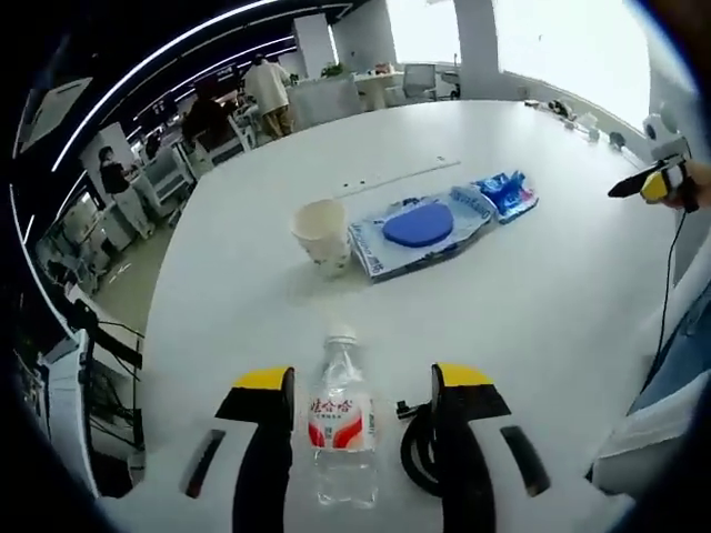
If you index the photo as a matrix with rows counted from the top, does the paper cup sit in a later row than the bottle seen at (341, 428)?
No.
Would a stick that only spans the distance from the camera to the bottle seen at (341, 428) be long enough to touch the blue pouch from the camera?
No.
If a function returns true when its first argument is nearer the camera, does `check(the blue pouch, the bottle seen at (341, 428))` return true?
No.
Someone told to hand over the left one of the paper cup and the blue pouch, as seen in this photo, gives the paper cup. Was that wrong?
No.
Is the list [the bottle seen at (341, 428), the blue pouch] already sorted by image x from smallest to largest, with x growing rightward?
Yes.
